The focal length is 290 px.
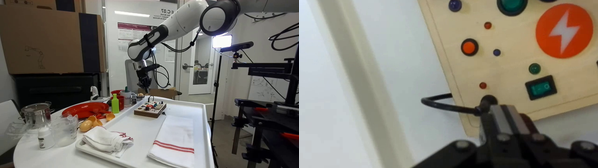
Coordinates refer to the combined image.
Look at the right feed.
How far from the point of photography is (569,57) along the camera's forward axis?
21.5 cm

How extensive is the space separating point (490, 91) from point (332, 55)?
153mm

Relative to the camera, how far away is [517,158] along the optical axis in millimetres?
106

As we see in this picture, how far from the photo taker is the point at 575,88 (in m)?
0.218

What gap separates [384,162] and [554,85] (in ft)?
0.575

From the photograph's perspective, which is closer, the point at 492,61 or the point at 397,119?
the point at 492,61

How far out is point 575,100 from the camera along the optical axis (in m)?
0.219

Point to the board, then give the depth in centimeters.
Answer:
(574, 69), 21.6 centimeters

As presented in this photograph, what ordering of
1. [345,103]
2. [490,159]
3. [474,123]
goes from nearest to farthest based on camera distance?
[490,159], [474,123], [345,103]

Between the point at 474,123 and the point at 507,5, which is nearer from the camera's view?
the point at 507,5

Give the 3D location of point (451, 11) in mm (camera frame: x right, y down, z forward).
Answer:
(2, -58, 232)

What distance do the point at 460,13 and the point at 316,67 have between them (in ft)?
0.569

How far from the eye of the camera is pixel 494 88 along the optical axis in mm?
233

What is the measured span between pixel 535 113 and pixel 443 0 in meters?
0.117

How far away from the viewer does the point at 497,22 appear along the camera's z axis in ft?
0.736

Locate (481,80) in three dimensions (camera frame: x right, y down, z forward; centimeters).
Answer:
(2.7, -0.3, 23.5)

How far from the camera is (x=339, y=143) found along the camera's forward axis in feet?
1.038

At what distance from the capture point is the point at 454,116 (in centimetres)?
27.8
